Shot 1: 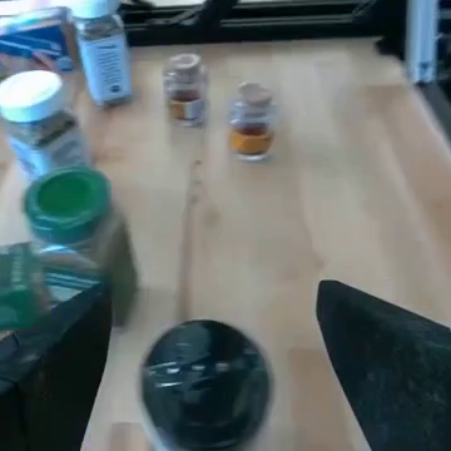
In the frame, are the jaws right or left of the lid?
right
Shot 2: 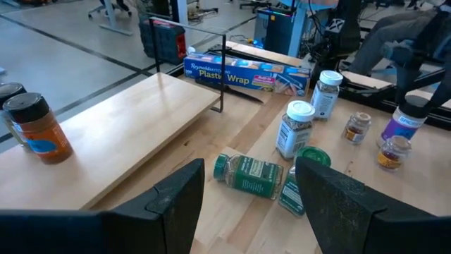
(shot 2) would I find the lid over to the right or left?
right
